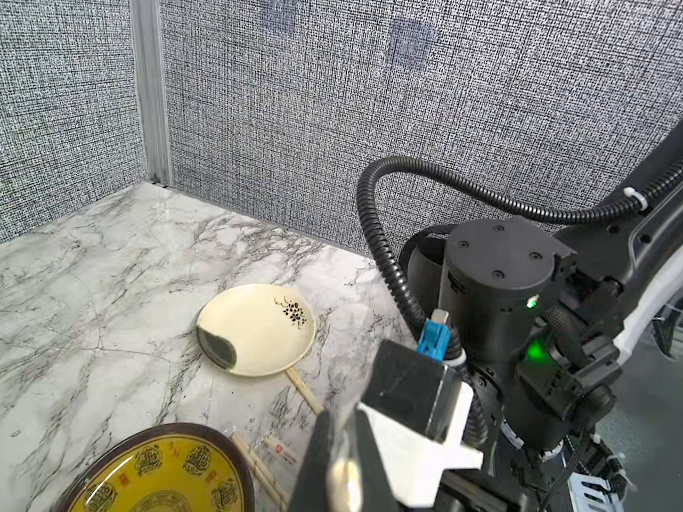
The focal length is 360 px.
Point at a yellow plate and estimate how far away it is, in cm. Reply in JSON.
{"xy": [121, 506], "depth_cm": 6.8}
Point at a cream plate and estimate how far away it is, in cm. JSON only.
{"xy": [256, 322], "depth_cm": 47.1}
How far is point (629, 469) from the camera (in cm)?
39.2
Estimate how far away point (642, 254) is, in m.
0.24
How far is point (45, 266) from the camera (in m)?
0.49
